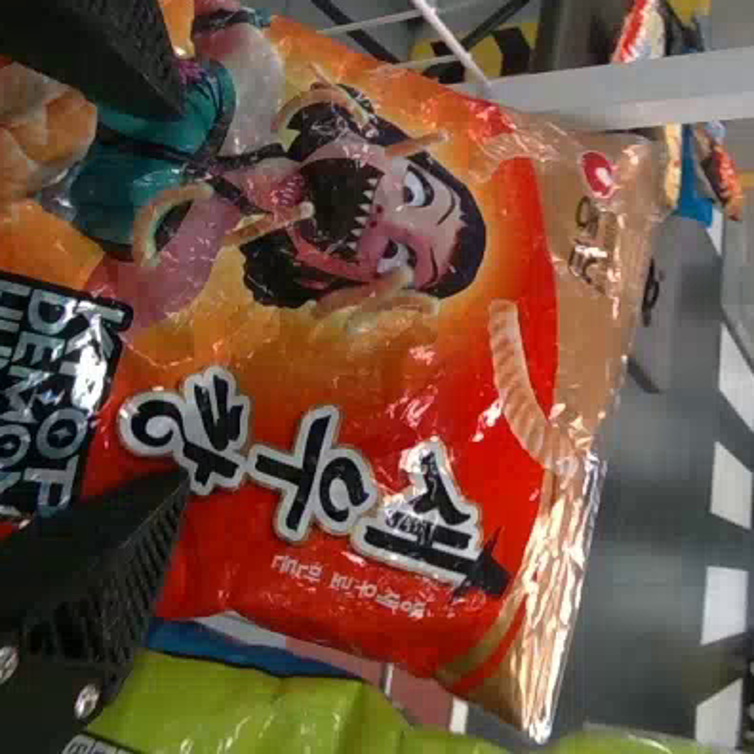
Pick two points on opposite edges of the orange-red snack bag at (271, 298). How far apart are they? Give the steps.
Physical size ≈ 13.7 cm
Edges: (185, 616), (340, 49)
Apparent size = √((340 - 185)² + (616 - 49)²) = 588 px
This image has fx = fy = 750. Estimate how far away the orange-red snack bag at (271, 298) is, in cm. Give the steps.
Distance = focal length · physical size / apparent size = 750 · 13.7 / 588 = 17.5 cm
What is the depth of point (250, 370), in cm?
16.4
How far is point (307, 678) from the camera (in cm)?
17.0
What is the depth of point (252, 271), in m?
0.17
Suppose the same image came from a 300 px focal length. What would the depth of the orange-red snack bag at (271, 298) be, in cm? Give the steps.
Distance = focal length · physical size / apparent size = 300 · 13.7 / 588 = 7.0 cm
